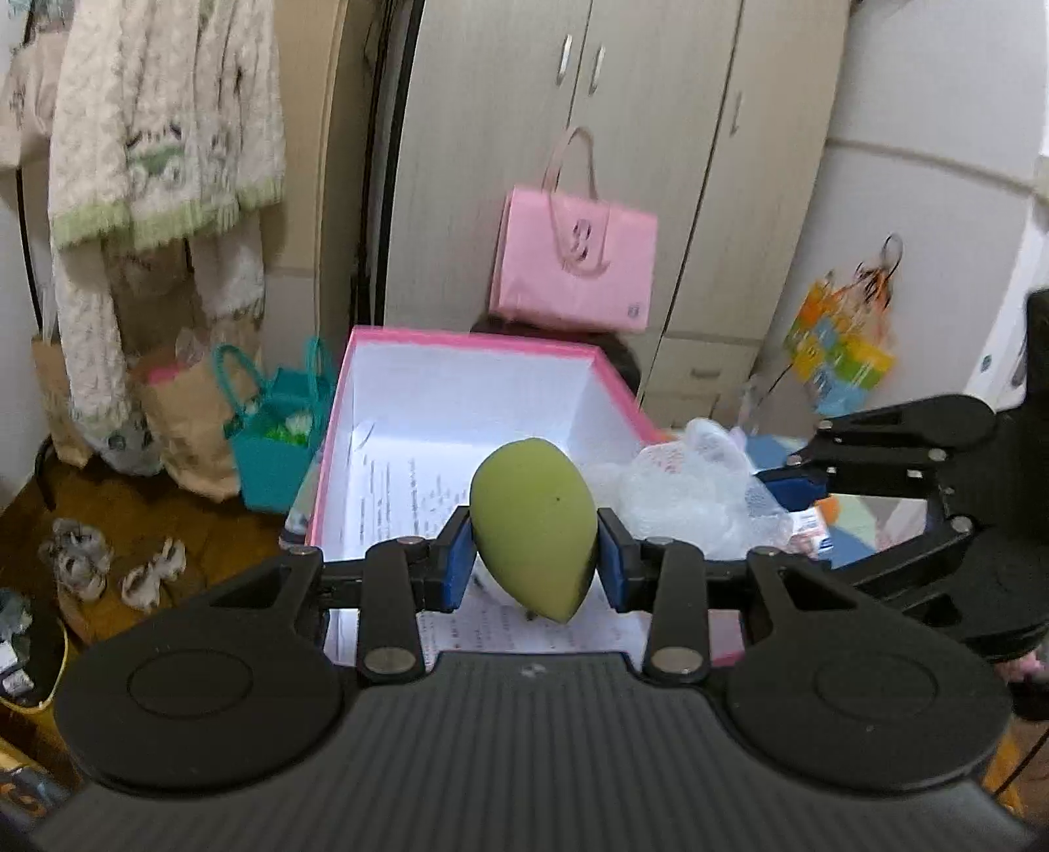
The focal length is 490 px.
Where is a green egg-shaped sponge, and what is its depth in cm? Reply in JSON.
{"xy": [533, 513], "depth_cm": 12.7}
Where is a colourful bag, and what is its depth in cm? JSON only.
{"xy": [839, 341], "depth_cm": 87.9}
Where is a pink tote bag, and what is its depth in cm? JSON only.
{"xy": [573, 261], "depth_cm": 94.1}
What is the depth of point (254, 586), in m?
0.081
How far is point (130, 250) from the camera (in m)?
0.544
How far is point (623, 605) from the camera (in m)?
0.103
